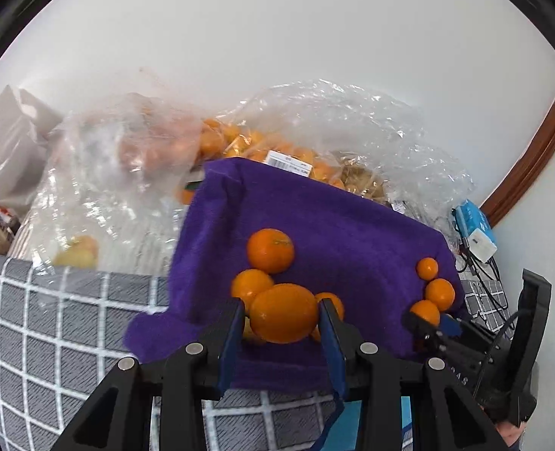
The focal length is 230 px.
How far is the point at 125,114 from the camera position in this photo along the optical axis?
185 millimetres

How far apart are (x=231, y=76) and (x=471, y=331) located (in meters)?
0.444

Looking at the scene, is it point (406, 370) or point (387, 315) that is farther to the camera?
point (387, 315)

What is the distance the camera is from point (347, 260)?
0.802ft

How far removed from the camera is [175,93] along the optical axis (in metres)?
0.291

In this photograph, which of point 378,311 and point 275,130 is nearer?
point 378,311

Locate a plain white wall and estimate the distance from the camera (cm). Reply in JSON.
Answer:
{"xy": [285, 50], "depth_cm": 26.2}

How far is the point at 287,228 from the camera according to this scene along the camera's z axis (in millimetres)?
248

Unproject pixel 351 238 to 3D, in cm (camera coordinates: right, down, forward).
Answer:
(8.9, 1.5, 27.1)

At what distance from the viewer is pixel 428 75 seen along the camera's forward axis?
27.1 cm

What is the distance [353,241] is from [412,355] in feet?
0.493

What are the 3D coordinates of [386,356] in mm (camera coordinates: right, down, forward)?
(39, 45, 66)

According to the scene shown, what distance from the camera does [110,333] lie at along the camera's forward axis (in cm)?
12.7

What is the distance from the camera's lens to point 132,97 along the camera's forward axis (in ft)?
0.623

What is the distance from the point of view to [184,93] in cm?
29.5

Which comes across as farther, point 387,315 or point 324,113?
point 324,113

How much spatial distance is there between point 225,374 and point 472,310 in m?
0.395

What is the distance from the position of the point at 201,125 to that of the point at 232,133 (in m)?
0.042
